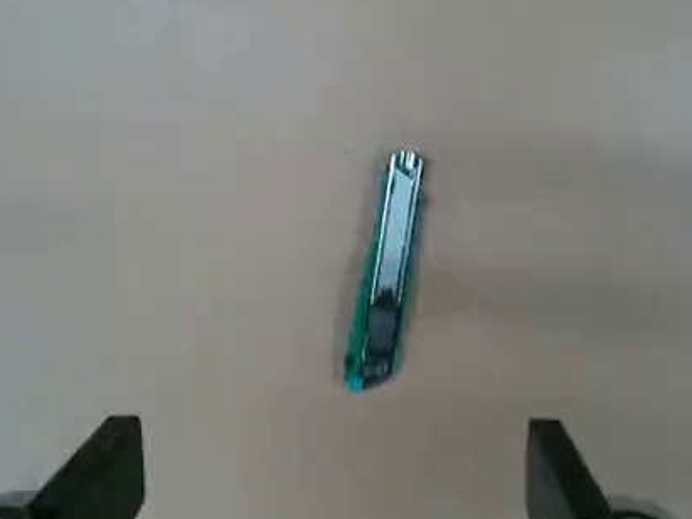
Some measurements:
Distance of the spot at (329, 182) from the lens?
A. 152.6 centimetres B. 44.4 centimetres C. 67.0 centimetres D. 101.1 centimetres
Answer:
B. 44.4 centimetres
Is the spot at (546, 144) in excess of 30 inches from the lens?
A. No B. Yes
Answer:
A. No
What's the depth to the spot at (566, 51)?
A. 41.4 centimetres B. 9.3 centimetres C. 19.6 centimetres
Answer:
A. 41.4 centimetres
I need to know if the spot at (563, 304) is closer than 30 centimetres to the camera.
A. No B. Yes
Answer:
A. No
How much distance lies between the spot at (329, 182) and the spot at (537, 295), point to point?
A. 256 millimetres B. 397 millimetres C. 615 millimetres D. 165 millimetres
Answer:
D. 165 millimetres
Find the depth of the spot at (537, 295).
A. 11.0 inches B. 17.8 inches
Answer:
B. 17.8 inches
